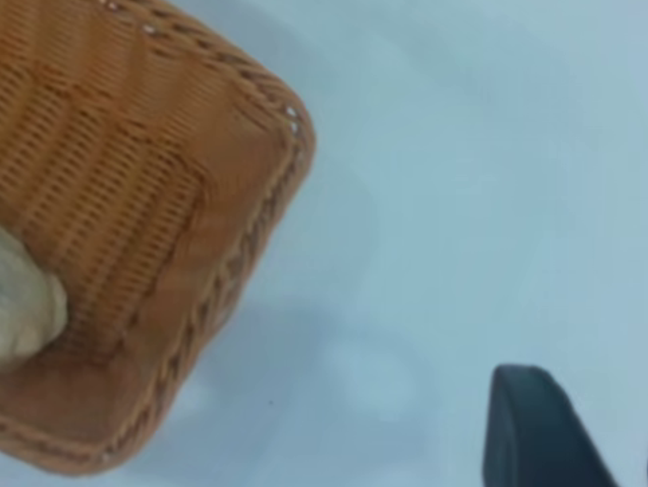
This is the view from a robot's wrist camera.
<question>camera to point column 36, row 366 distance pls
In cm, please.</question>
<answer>Point column 36, row 366 appears at a camera distance of 39.8 cm.</answer>
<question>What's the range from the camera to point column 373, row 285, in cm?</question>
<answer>Looking through the camera, point column 373, row 285 is about 46.8 cm away.</answer>
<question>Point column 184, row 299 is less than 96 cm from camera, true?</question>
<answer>Yes.</answer>
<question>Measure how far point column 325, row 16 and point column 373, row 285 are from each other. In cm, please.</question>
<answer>Taking depth into account, point column 325, row 16 and point column 373, row 285 are 15.9 cm apart.</answer>
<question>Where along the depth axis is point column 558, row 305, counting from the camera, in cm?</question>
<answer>Along the camera's viewing axis, point column 558, row 305 is 49.4 cm out.</answer>
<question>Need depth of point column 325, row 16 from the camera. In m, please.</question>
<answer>The distance from the camera to point column 325, row 16 is 0.476 m.</answer>
